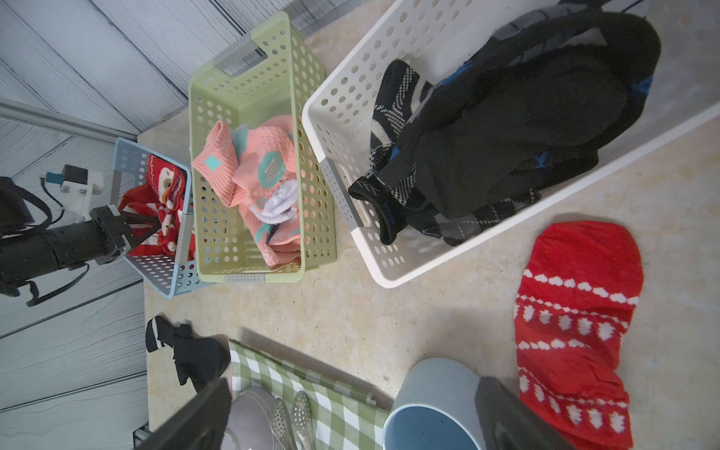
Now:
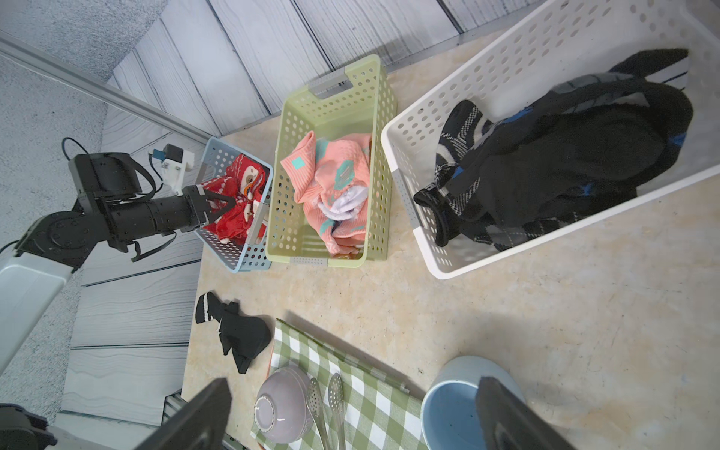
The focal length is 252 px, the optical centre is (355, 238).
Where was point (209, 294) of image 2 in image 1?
[158, 318]
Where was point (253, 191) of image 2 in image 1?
[174, 199]
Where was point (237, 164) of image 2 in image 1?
[150, 168]
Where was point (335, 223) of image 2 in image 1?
[272, 227]
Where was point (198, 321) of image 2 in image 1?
[150, 349]
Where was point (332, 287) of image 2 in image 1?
[284, 296]
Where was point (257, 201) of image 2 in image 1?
[180, 211]
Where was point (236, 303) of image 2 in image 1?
[187, 324]
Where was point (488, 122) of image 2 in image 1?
[428, 84]
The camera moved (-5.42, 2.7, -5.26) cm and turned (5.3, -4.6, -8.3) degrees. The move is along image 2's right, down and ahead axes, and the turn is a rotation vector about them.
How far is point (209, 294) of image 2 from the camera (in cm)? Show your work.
Match in image 1: (158, 318)
Lens distortion: small
Corrected for the turn = (158, 318) rotated by (-5.3, 4.6, 8.3) degrees = (173, 311)
Parallax in x = 173 - 209 = -36 px
Pixels from centre = 173 - 355 = -182 px
Depth = (focal length * move right - pixels from centre * move ahead) / parallax = (252 * (-5.42) - (-182) * (-5.26)) / (-36) = (-1365.84 - 957.32) / (-36) = -2323.16 / (-36) = 64.5 cm
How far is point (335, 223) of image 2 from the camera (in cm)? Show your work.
Match in image 1: (272, 227)
Lens distortion: small
Corrected for the turn = (272, 227) rotated by (-5.3, 4.6, 8.3) degrees = (295, 240)
Parallax in x = 295 - 335 = -40 px
Pixels from centre = 295 - 355 = -60 px
Depth = (focal length * move right - pixels from centre * move ahead) / parallax = (252 * (-5.42) - (-60) * (-5.26)) / (-40) = (-1365.84 - 315.6) / (-40) = -1681.44 / (-40) = 42.0 cm
